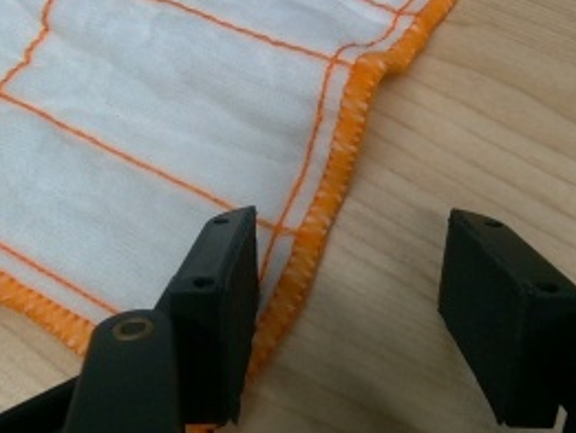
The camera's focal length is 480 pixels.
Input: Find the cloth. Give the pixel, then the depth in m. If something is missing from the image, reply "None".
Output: (111,85), 0.141 metres
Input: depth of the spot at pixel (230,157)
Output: 0.129 metres
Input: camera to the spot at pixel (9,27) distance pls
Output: 0.152 metres
